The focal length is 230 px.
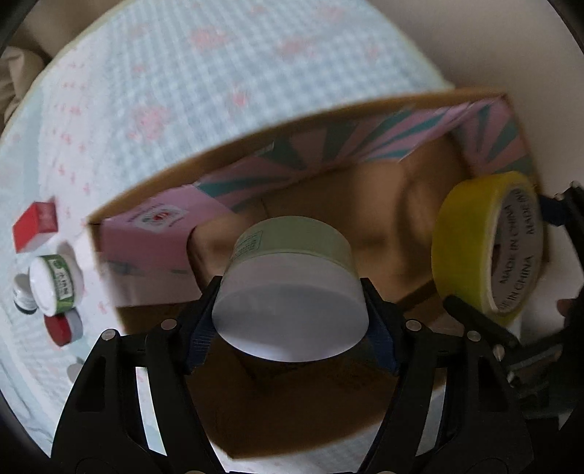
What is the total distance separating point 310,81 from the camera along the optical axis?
0.185 m

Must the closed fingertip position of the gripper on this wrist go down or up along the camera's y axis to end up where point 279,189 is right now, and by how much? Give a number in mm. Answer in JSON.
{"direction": "up", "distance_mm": 62}

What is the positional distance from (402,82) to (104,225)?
29.0 cm

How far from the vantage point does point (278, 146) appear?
93 mm

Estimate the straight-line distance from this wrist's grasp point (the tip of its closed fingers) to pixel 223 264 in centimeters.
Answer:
7.2

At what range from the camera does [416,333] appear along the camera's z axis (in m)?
0.065

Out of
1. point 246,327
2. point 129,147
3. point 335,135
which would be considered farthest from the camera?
point 129,147

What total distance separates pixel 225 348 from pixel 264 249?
0.128 m

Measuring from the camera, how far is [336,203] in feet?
0.594

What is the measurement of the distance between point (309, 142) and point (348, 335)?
0.287 ft

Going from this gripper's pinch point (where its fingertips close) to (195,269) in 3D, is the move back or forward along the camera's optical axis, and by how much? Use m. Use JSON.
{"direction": "forward", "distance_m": 0.042}

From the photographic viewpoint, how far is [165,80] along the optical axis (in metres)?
0.178

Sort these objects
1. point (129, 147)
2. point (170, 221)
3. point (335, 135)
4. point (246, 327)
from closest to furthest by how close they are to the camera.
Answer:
point (246, 327)
point (335, 135)
point (170, 221)
point (129, 147)

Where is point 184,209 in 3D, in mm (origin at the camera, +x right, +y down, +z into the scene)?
(-60, -8, 115)

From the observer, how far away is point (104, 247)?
8.6cm

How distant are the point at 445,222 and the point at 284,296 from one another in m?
0.115

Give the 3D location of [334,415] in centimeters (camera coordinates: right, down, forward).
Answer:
(2.8, 12.3, 10.4)

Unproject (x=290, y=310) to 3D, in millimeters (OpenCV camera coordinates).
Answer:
(-1, 30, 74)

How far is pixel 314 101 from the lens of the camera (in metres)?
0.187

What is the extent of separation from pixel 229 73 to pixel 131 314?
219 mm

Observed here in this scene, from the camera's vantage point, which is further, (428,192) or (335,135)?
(428,192)

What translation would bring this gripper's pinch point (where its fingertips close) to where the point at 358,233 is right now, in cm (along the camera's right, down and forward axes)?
(5.6, -2.8, 5.2)

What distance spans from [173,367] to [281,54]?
0.845ft

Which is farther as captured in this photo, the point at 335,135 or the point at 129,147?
the point at 129,147

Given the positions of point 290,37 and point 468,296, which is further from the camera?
point 290,37

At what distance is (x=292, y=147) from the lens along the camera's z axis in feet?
0.329

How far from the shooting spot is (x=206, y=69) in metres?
0.180
